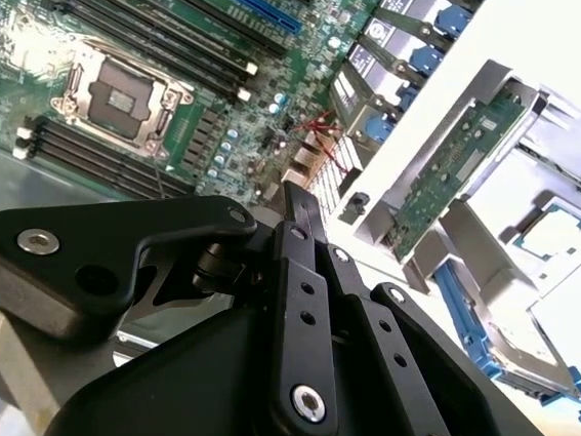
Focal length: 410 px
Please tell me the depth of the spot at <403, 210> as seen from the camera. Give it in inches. 14.4 in.
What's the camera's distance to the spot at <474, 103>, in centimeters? 33.6 cm from the camera.
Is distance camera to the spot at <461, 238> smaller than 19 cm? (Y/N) N
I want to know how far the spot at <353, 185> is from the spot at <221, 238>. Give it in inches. Somewhere around 4.5 in.
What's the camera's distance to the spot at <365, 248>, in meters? The camera is 0.424 m from the spot at <365, 248>.
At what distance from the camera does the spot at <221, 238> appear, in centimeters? 10.3 cm or so.
